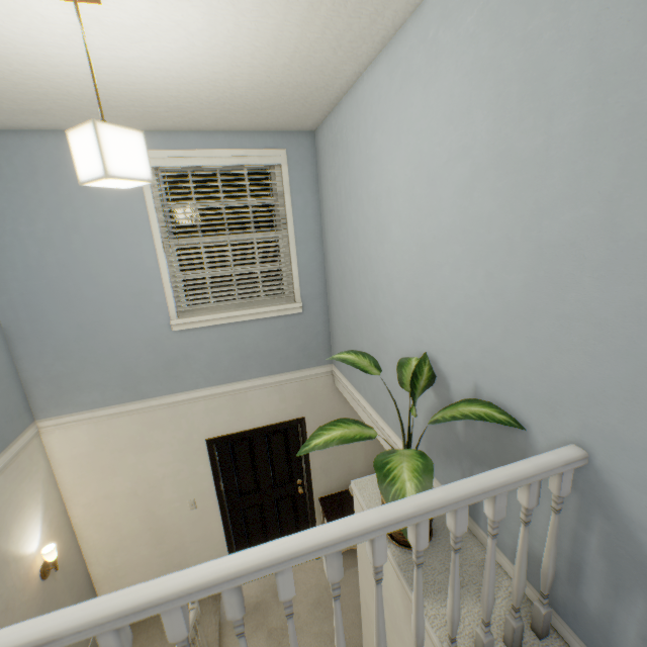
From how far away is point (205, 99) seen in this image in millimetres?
2240

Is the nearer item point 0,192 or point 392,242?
point 392,242

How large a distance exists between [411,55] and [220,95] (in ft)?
4.31

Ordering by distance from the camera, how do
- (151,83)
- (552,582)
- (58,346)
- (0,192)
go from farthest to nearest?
(58,346) > (0,192) > (151,83) > (552,582)

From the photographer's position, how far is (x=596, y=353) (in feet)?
3.14

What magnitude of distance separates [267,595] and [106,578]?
1834 millimetres

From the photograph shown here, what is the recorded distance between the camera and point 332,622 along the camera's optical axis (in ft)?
12.0

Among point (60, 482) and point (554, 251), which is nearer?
point (554, 251)

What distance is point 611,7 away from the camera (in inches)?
31.6

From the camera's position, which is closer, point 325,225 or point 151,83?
point 151,83

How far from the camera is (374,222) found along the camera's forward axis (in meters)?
2.21

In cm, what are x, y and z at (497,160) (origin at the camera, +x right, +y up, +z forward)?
(64, 60, 119)

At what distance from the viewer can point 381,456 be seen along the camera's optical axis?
4.27 ft

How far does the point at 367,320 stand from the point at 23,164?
301 centimetres

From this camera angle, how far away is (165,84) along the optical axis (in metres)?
1.99

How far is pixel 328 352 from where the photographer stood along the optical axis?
12.2ft

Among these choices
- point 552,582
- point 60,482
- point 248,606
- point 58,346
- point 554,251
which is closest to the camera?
point 554,251

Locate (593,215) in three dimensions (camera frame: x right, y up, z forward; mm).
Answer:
(761, 303, 911)

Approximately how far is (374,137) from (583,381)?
176 cm

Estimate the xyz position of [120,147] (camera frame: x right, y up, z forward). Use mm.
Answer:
(-799, 695, 1274)

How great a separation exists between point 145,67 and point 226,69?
44 cm

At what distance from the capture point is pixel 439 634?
4.17 feet

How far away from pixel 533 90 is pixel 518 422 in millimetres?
1152
